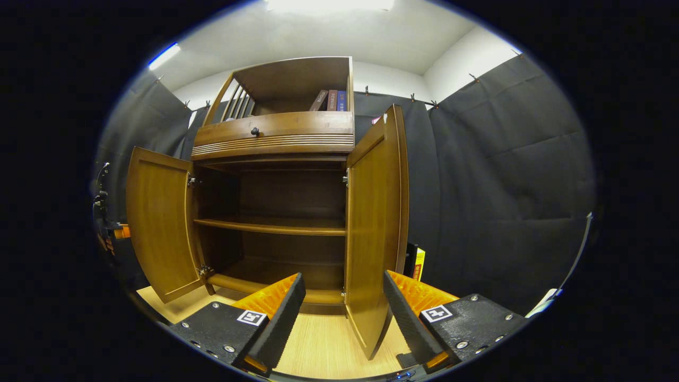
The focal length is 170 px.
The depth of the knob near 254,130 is 426 millimetres.
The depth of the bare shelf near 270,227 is 474 millimetres.
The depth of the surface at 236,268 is 615 millimetres.
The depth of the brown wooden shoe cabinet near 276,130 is 453 millimetres.
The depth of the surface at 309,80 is 699 millimetres.
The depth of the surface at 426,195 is 1007 millimetres.
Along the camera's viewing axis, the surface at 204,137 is 433 millimetres out.
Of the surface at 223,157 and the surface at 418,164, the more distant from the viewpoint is the surface at 418,164.
